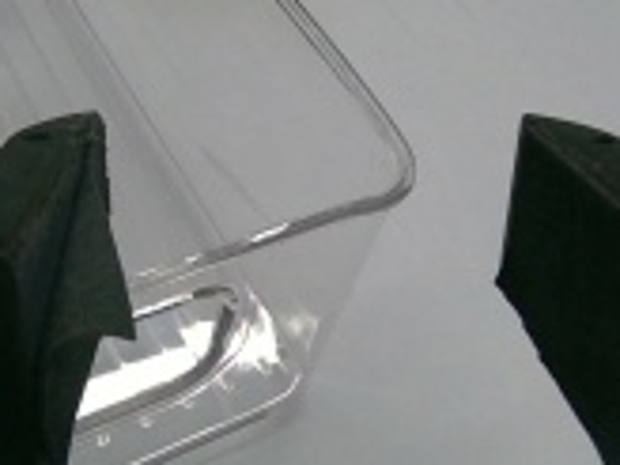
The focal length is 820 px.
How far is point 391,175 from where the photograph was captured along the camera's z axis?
0.474ft

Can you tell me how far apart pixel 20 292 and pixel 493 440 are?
0.15 m

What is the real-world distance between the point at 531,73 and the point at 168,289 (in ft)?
0.74

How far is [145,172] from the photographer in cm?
22.7

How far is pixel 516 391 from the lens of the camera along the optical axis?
0.21m

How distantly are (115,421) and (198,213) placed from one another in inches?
2.55

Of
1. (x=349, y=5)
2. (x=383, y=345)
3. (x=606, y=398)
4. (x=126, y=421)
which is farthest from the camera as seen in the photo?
(x=349, y=5)

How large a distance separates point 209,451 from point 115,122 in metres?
0.10

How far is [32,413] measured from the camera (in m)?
0.08

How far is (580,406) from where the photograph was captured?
0.10 metres

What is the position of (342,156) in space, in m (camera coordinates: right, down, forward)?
(0.009, -0.023, 0.248)

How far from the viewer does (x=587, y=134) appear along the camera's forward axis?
0.340 ft

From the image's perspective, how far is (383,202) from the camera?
0.13 metres

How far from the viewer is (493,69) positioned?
295 millimetres

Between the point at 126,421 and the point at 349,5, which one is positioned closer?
the point at 126,421

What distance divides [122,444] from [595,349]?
0.380 feet

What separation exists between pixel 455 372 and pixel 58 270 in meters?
0.14

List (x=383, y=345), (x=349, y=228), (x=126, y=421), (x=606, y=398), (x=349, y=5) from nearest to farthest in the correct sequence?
(x=606, y=398) < (x=349, y=228) < (x=126, y=421) < (x=383, y=345) < (x=349, y=5)

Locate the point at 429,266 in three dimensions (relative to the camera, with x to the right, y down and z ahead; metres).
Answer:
(0.033, 0.009, 0.230)

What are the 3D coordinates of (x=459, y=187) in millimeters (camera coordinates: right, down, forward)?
(45, -14, 253)

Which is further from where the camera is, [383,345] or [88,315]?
[383,345]

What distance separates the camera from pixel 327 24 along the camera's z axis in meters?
0.29
